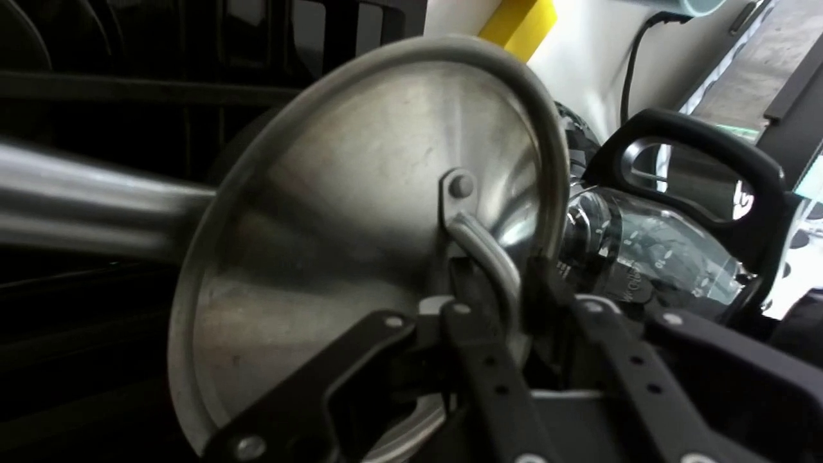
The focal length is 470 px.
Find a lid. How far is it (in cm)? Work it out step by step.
Pixel: (316, 251)
Edges: (172, 313), (552, 104)
Size in the image = √((552 − 172)² + (313 − 104)²) = 434 px
Physical size ≈ 15.2 cm
Distance = focal length × physical size / size in the image = 470 × 15.2 / 434 = 16.5 cm
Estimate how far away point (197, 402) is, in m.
0.14
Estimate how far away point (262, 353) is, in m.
0.15
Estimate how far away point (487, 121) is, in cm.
17.4
